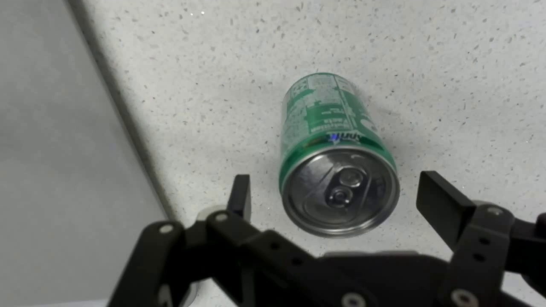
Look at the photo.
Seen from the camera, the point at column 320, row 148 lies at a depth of 5.3 in.
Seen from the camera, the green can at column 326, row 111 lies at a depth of 6.2 in.
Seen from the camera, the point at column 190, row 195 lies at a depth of 10.9 in.
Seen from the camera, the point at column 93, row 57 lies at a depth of 8.0 in.
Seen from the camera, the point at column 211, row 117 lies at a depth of 9.4 in.
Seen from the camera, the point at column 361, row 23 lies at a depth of 8.0 in.
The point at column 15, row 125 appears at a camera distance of 9.5 in.
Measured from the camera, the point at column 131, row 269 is 3.4 in away.
